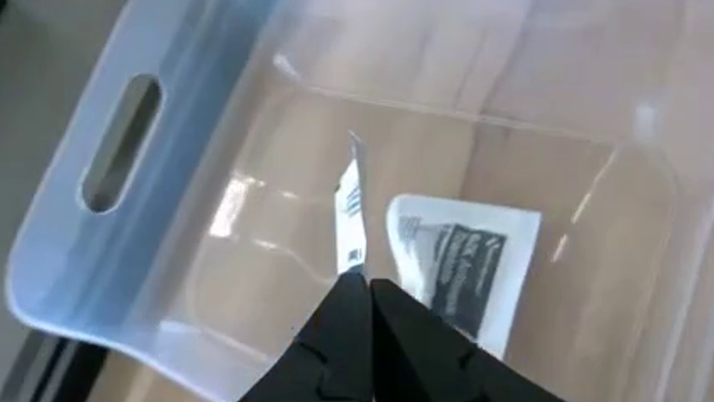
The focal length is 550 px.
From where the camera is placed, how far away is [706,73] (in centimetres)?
18.9

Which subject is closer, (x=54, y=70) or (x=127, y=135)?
(x=127, y=135)

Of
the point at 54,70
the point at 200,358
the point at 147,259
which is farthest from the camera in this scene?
the point at 54,70

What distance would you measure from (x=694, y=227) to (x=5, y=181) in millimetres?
2059

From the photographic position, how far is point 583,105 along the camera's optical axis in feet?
0.661

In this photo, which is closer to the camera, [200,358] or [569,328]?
[569,328]

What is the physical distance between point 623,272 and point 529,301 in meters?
0.031

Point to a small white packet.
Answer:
(348, 210)

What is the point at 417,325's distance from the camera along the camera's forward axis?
8.4cm

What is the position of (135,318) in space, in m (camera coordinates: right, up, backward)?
(-0.097, -0.051, -0.232)

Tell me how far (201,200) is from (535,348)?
15.9cm

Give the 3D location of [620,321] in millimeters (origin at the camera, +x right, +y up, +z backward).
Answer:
(82, -38, -175)

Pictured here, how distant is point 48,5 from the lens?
199.7cm

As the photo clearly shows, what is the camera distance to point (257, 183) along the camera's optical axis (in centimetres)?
24.9

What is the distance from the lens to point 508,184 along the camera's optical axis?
20.3 centimetres

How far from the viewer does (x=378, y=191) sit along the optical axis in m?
0.223

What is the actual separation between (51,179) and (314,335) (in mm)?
153

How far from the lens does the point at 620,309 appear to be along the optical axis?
0.176m
